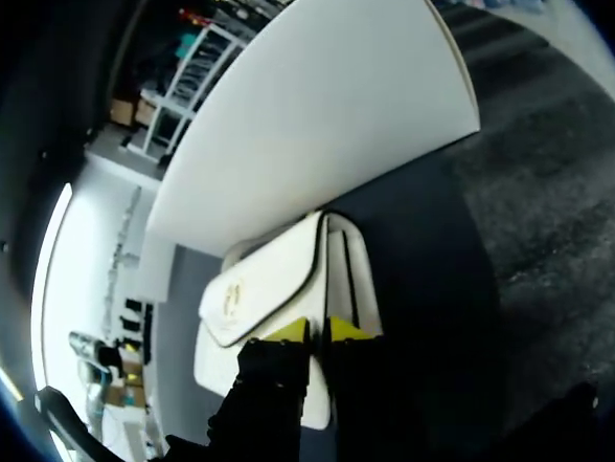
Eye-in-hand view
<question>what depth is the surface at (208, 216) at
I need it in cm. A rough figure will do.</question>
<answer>24</answer>
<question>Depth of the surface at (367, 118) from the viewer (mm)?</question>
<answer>135</answer>
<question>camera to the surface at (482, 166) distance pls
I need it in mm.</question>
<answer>114</answer>
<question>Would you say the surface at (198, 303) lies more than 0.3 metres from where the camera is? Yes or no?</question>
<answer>yes</answer>
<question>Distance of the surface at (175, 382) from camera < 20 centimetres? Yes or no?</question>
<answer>no</answer>
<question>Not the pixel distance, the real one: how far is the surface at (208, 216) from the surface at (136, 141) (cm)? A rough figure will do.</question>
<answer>378</answer>
